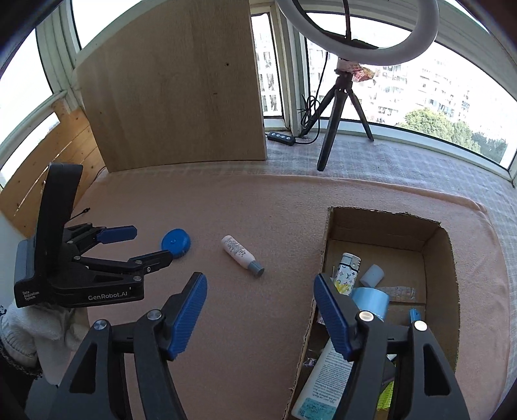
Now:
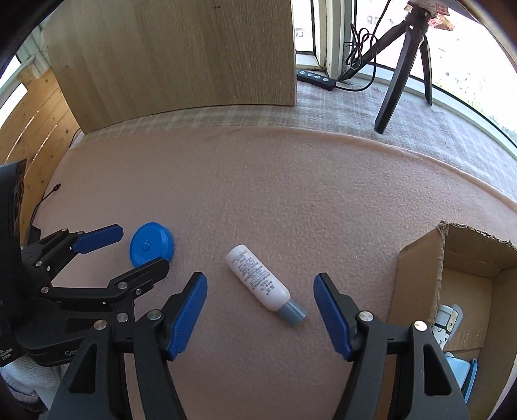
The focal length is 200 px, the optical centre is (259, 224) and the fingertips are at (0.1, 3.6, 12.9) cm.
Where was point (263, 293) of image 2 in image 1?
[239, 256]
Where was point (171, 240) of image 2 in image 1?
[189, 238]
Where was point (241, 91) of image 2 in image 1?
[231, 150]
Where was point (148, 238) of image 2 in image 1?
[174, 237]
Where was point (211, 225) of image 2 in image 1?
[213, 230]
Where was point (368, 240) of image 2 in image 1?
[303, 232]
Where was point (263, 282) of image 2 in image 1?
[239, 251]
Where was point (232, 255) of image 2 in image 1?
[223, 240]
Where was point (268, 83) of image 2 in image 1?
[247, 144]
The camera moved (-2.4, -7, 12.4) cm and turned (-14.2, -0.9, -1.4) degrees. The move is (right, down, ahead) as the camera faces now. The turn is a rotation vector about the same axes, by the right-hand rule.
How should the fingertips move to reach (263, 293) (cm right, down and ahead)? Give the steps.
In image 1: (239, 256)
Lens distortion: small
Without the rotation = (239, 256) rotated by (14.2, 0.9, 1.4) degrees = (242, 206)
Parallax in y = 206 - 293 = -87 px
Pixels from centre = 206 - 224 = -18 px
Depth = (focal length * move down - pixels from centre * move ahead) / parallax = (200 * (-7) - (-18) * 12.4) / (-87) = (-1400 - (-223.2)) / (-87) = -1176.8 / (-87) = 13.5 cm
Right of the camera: about 0.3 cm
Down from the camera: about 4.9 cm
Offset = (right, down, depth) - fingertips = (0.3, 4.9, 13.5) - (0.1, 3.6, 12.9) = (0.2, 1.3, 0.6) cm
Is that point where the fingertips would close? maybe
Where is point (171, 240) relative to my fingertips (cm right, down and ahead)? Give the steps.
In image 1: (189, 238)
Lens distortion: small
Without the rotation = (189, 238) rotated by (14.2, 0.9, 1.4) degrees = (192, 186)
Parallax in y = 186 - 240 = -54 px
Pixels from centre = 186 - 224 = -38 px
Depth = (focal length * move down - pixels from centre * move ahead) / parallax = (200 * (-7) - (-38) * 12.4) / (-54) = (-1400 - (-471.2)) / (-54) = -928.8 / (-54) = 17.2 cm
Right of the camera: about -8.2 cm
Down from the camera: about 1.5 cm
Offset = (right, down, depth) - fingertips = (-8.2, 1.5, 17.2) - (0.1, 3.6, 12.9) = (-8.3, -2.1, 4.3) cm
Is that point where the fingertips would close? no
